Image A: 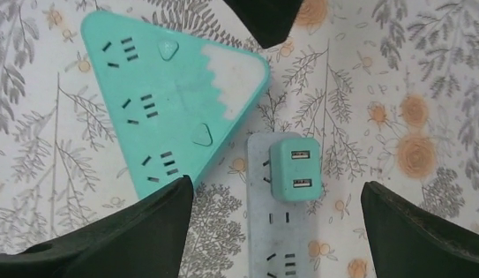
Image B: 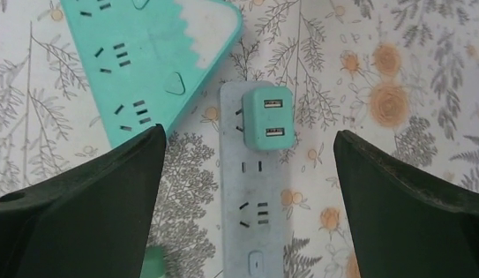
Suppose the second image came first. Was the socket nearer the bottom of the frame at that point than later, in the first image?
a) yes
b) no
b
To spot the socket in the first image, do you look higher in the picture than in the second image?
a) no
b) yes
a
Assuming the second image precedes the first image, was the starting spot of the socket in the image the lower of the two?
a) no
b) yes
a
